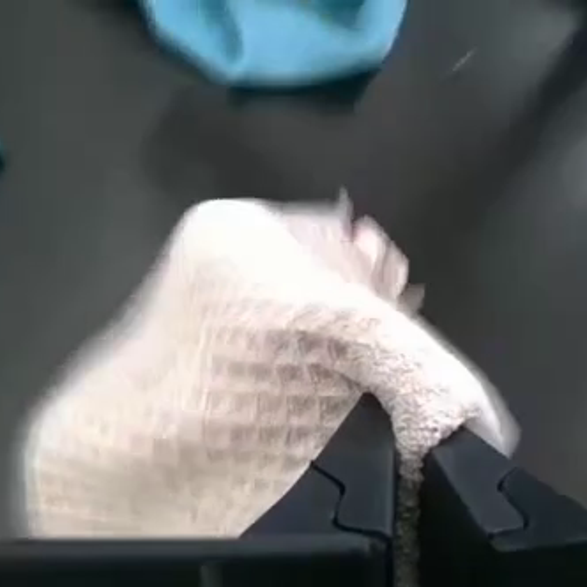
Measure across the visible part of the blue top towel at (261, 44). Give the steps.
Real size: about 12.7 cm
Opposite edges: (167, 44), (391, 44)
Size in the image = 391 - 167 = 224 px
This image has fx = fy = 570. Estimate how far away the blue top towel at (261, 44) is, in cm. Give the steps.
Distance = focal length * real size / size in the image = 570 * 12.7 / 224 = 32.3 cm
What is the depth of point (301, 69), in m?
0.313
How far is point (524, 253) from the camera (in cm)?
32.7
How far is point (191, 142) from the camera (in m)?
0.284
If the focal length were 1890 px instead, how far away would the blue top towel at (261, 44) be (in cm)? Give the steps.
Distance = focal length * real size / size in the image = 1890 * 12.7 / 224 = 107.2 cm
